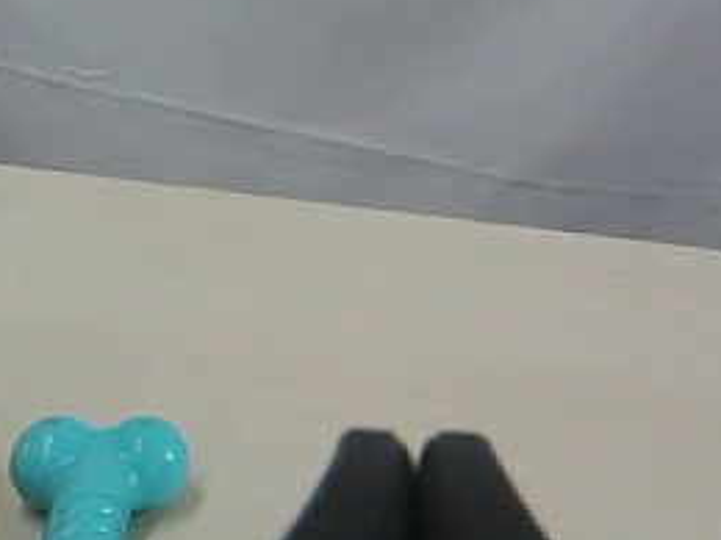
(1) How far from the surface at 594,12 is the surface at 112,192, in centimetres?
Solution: 45.6cm
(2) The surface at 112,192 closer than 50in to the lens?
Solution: yep
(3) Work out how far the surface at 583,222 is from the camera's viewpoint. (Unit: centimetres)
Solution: 109.9cm
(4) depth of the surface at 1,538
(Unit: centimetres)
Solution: 45.8cm
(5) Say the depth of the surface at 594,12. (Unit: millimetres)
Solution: 1016mm
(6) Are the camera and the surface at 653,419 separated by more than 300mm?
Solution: yep
